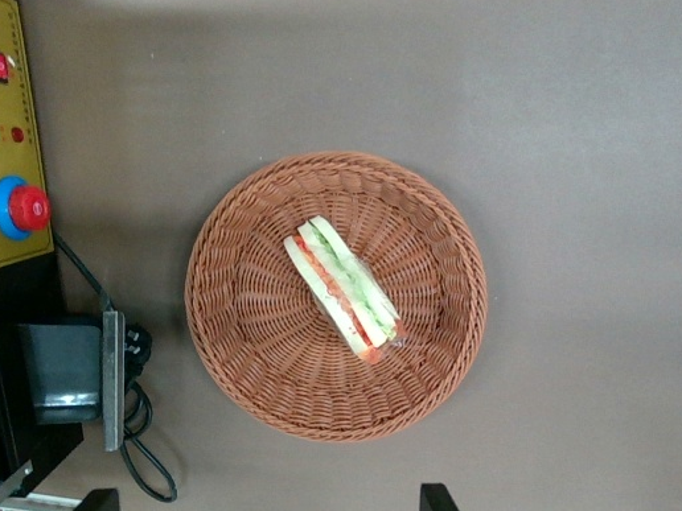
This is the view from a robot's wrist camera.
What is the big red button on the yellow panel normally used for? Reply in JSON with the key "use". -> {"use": "stopping a machine in an emergency"}
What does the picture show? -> A wrapped sandwich lies in a round woven basket on a plain grey surface, with a yellow panel, a red button and black cables at the left.
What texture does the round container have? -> It has a woven wicker texture.
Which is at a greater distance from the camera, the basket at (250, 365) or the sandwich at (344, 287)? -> The basket.
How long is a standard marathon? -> About 42.2 kilometres
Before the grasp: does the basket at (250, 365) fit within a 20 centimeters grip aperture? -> No.
